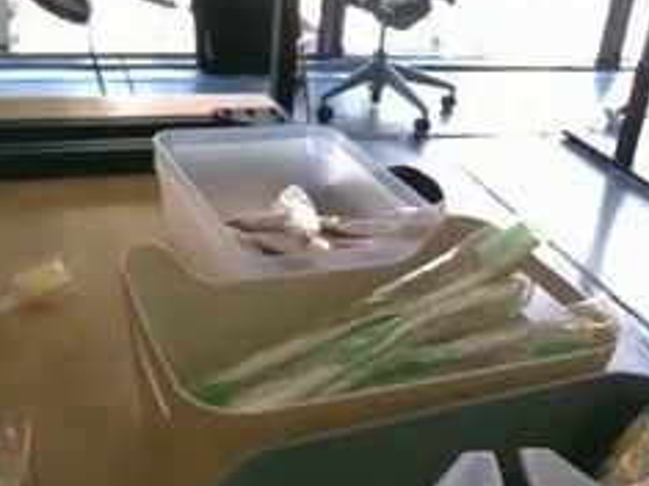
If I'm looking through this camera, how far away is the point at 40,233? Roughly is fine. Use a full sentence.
The camera sees the point at 40,233 at a depth of 2 feet.
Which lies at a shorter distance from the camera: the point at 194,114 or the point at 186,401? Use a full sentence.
Comparing the point at 194,114 and the point at 186,401, the smaller distance from the camera belongs to the point at 186,401.
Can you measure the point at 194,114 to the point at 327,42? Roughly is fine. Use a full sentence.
The point at 194,114 and the point at 327,42 are 10 feet apart.
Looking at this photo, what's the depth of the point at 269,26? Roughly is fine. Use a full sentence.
The point at 269,26 has a depth from the camera of 12 feet.
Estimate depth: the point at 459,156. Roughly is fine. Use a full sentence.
In this image, the depth of the point at 459,156 is roughly 11 feet.
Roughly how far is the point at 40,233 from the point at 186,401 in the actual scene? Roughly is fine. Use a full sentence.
The segment joining the point at 40,233 and the point at 186,401 has a length of 1 foot.
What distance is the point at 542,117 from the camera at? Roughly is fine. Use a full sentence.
Relative to the camera, the point at 542,117 sits at a depth of 12 feet.
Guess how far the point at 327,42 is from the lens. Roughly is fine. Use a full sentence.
Looking through the camera, the point at 327,42 is about 12 feet away.
